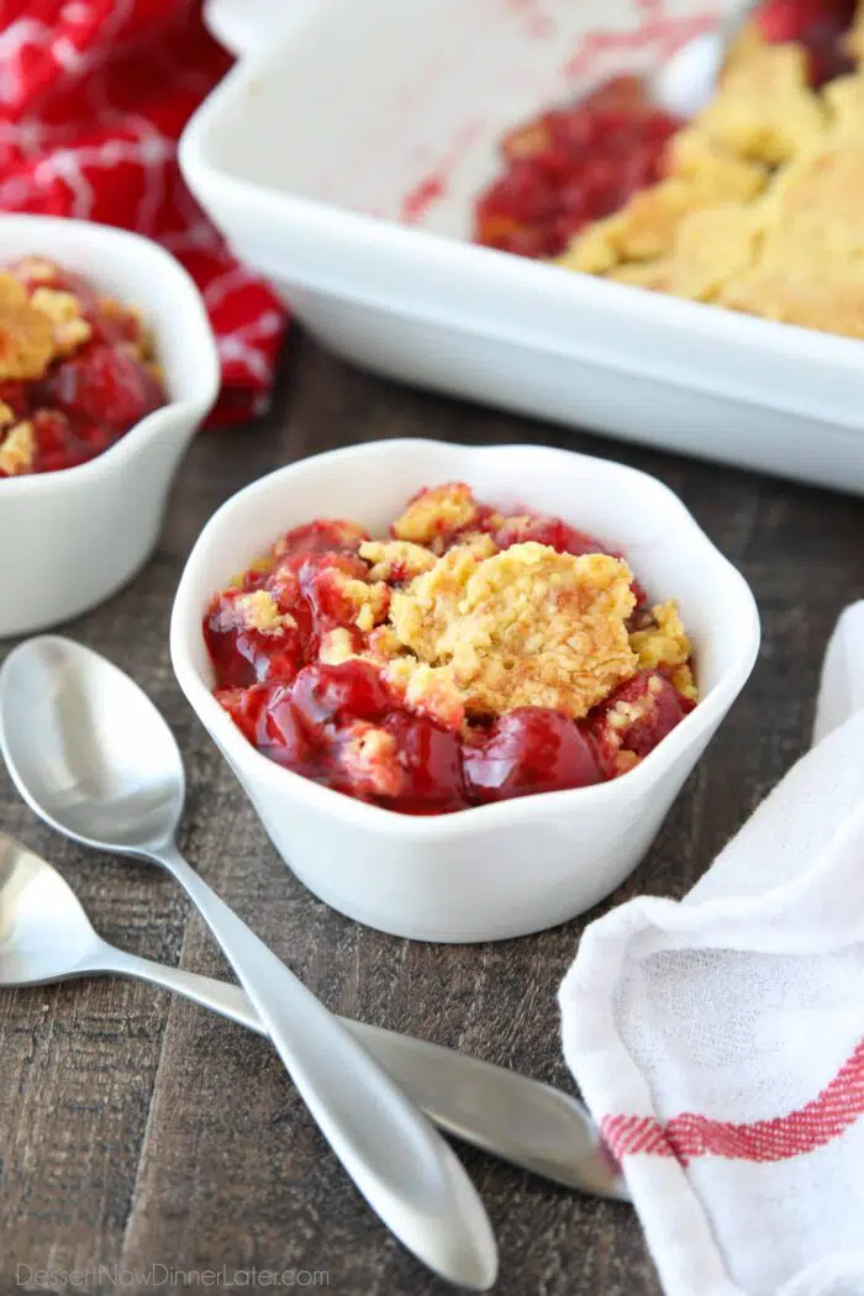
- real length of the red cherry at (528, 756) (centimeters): 2
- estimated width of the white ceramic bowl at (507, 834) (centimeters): 10
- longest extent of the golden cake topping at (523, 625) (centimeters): 4
